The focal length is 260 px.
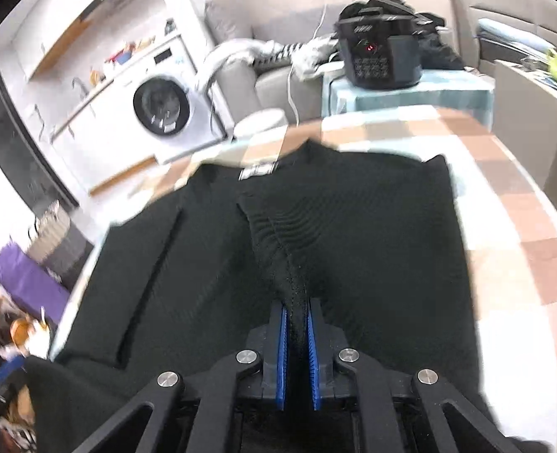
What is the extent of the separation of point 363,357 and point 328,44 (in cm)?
155.6

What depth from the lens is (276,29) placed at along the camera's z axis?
5.448ft

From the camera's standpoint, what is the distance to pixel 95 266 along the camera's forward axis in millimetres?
345

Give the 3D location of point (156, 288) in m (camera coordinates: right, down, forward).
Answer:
(-0.140, 0.068, 0.260)

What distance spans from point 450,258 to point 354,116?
32.4cm

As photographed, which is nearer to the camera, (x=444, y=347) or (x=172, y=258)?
(x=444, y=347)

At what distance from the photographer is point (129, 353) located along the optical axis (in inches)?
8.20

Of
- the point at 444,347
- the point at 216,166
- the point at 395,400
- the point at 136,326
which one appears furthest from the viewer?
the point at 216,166

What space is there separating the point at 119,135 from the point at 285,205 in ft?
7.36

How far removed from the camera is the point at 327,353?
77mm

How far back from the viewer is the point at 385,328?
0.484 feet

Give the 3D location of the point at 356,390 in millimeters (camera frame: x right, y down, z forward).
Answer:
(22, 46, 59)

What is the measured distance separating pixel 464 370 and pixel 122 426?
17.2 centimetres

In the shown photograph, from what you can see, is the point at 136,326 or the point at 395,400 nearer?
the point at 395,400

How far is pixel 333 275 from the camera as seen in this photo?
0.615ft

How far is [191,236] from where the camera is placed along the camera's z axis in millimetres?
300

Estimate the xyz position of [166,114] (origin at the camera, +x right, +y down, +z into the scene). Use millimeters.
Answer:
(-860, -868, 1688)

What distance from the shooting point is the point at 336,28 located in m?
0.64

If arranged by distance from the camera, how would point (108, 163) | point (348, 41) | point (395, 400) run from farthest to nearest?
1. point (108, 163)
2. point (348, 41)
3. point (395, 400)

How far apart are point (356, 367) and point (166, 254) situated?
28.3cm

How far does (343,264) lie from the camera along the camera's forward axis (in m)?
0.19

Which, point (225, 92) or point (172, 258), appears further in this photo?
point (225, 92)

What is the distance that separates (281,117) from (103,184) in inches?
82.80
